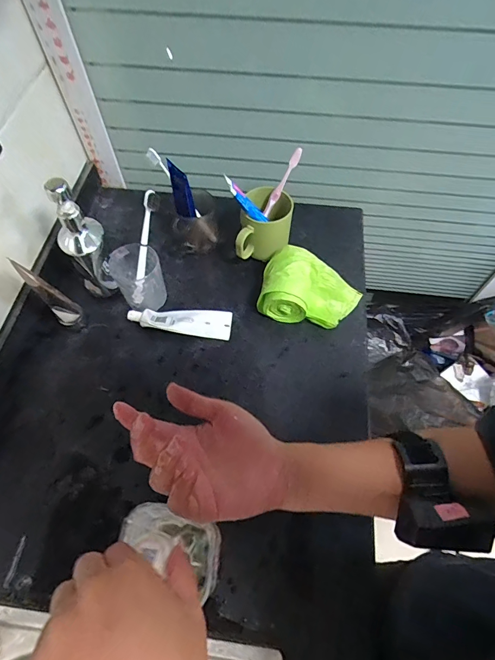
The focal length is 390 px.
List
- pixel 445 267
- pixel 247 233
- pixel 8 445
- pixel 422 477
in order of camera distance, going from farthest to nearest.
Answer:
pixel 445 267
pixel 247 233
pixel 8 445
pixel 422 477

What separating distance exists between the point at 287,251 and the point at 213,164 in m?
0.263

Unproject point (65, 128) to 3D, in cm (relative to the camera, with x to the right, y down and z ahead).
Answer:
(-32.0, -35.5, 68.0)

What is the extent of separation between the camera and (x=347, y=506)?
0.323 m

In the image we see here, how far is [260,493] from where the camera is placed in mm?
307

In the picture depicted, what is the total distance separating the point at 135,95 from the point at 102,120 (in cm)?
7.9

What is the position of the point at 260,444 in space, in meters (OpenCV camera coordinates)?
(0.011, 0.096, 0.324)

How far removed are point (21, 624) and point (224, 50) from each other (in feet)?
2.974

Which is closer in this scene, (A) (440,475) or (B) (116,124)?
(A) (440,475)

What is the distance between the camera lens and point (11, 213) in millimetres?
551

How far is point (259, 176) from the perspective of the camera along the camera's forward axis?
0.745 meters

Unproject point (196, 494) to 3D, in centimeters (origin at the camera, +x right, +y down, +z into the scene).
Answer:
(-3.8, 12.2, 28.8)

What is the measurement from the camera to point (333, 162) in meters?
0.706

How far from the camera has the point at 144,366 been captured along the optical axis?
0.589 m

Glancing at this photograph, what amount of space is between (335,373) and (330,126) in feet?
1.352

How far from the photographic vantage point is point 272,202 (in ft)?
2.107

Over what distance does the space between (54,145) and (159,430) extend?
1.954 feet

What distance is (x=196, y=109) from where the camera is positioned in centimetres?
66.2

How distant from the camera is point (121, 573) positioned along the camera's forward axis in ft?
0.655

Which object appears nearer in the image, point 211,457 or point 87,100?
point 211,457

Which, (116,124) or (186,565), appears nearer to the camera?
(186,565)

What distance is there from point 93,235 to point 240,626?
533mm

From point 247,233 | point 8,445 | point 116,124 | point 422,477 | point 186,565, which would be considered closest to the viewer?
point 186,565
